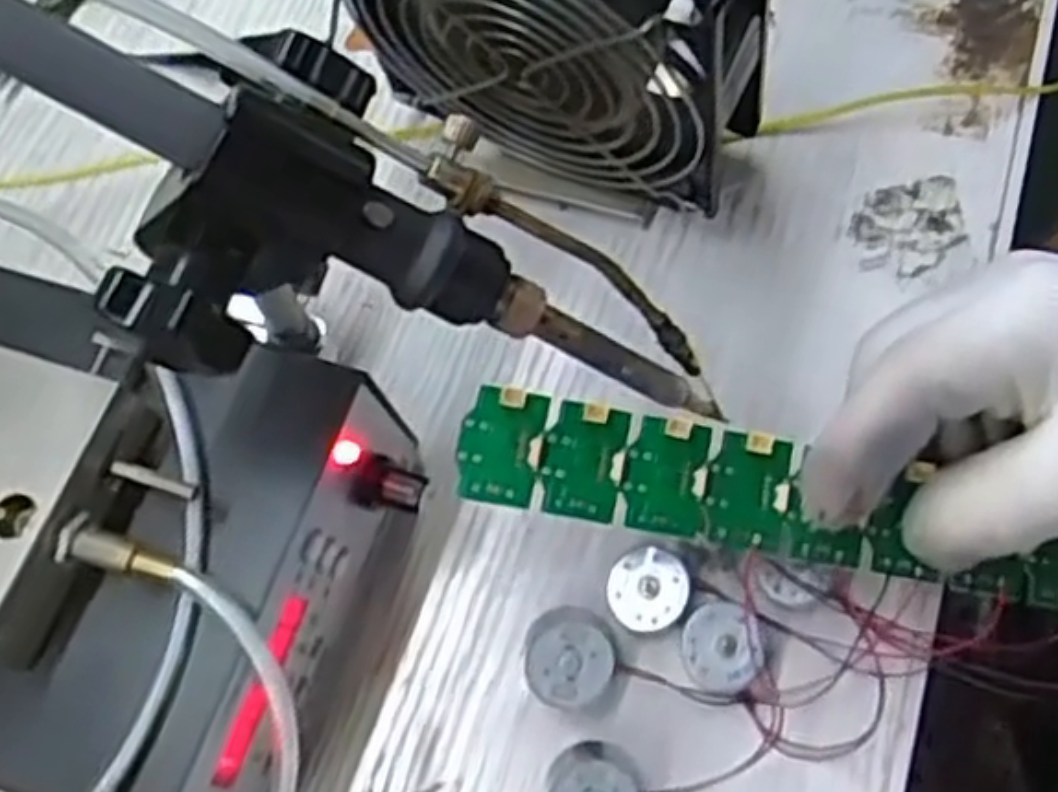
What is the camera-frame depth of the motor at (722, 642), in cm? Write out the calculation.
Opposite edges: (722, 600), (722, 697)
Real size across the line of sight ~ 2.7 cm
Apparent size = 697 - 600 = 97 px
Focal length ~ 1170 px
Depth = focal length * real size / apparent size = 1170 * 2.7 / 97 = 32.6 cm
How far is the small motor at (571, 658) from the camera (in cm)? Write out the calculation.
Opposite edges: (570, 605), (570, 711)
Real size across the line of sight ~ 2.9 cm
Apparent size = 711 - 605 = 106 px
Depth = focal length * real size / apparent size = 1170 * 2.9 / 106 = 32.0 cm
